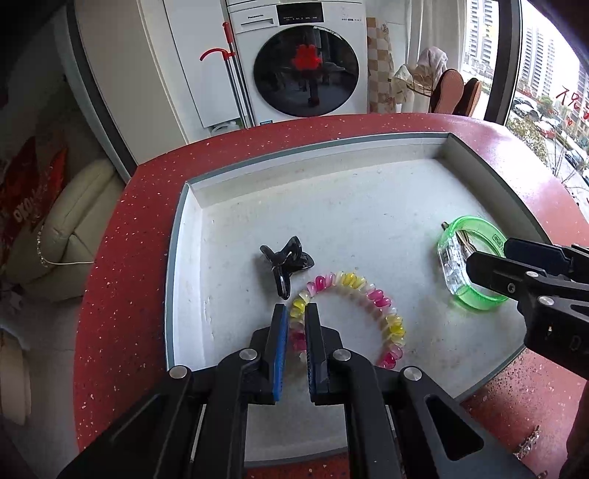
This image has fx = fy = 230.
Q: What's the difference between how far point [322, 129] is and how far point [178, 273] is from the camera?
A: 0.142m.
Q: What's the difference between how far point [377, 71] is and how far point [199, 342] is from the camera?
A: 0.723m.
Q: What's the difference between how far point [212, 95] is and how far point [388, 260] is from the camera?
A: 0.691m.
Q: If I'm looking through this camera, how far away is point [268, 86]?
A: 0.850m.
